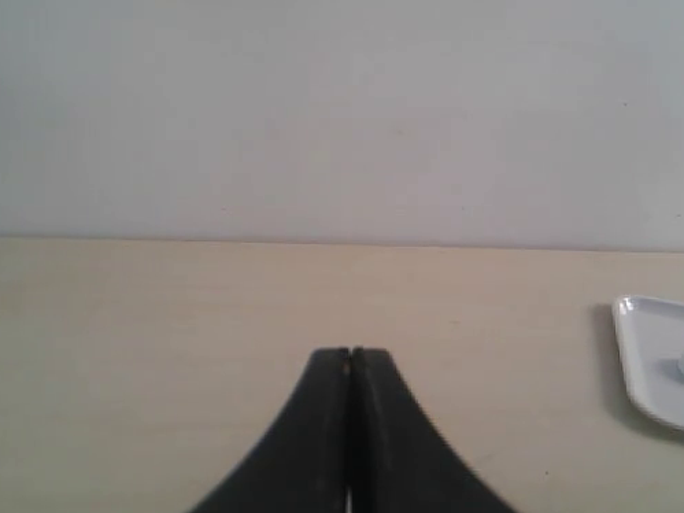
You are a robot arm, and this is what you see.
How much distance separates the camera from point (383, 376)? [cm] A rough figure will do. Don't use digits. Eleven centimetres.
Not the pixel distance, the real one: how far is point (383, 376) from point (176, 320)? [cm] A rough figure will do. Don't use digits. Forty-six centimetres.
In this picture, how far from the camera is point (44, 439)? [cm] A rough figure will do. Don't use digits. Forty-two centimetres.
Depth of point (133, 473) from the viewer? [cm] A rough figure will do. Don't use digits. Forty centimetres.
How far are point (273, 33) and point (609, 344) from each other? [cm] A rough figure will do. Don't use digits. Thirty-nine centimetres.
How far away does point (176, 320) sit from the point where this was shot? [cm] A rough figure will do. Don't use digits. Fifty-five centimetres.
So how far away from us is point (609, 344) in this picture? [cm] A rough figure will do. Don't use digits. Fifty-six centimetres.
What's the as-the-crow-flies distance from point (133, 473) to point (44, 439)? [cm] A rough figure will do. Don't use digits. Six centimetres.
